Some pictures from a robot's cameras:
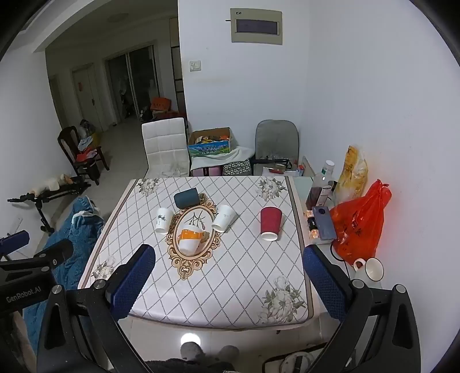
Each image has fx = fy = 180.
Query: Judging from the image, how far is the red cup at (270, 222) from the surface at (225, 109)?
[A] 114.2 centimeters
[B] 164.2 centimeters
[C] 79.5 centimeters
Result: [A]
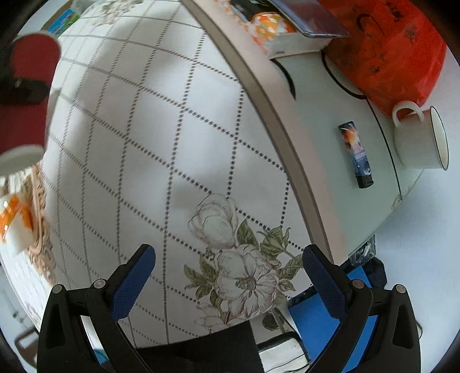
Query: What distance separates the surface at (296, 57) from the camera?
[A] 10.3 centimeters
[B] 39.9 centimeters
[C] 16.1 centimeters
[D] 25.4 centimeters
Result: [C]
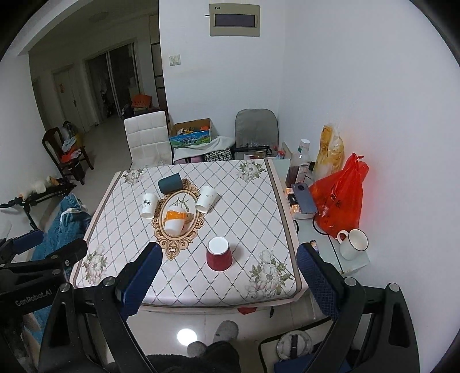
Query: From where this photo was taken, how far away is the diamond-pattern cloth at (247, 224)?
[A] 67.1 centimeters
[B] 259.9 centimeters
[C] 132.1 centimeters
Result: [A]
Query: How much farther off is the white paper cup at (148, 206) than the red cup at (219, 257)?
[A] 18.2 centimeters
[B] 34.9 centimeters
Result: [A]
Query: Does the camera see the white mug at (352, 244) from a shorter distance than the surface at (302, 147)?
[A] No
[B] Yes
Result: [B]
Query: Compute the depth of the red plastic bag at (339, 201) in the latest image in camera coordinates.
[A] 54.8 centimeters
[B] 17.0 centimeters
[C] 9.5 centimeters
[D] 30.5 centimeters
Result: [A]
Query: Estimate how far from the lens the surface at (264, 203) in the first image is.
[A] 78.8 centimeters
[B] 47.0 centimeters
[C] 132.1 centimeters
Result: [A]
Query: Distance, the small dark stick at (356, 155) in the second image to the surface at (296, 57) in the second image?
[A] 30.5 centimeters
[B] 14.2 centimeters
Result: [B]
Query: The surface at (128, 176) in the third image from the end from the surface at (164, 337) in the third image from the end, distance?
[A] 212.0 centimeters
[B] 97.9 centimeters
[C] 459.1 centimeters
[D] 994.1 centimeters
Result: [A]
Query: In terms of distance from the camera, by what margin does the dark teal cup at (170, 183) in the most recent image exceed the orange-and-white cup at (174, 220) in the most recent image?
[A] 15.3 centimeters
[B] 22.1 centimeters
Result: [A]
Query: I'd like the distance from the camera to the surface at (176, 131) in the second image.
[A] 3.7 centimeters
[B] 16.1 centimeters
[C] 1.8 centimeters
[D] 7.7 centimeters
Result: [B]
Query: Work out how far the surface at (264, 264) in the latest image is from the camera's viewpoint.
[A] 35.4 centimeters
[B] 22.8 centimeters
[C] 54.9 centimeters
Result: [C]
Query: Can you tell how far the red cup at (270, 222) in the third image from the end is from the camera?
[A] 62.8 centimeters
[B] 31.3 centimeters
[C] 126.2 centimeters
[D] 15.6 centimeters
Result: [A]
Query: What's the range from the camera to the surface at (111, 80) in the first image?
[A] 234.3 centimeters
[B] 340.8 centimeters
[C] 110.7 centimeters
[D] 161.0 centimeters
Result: [B]
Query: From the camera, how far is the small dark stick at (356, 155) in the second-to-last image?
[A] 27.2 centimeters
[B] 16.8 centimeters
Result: [B]
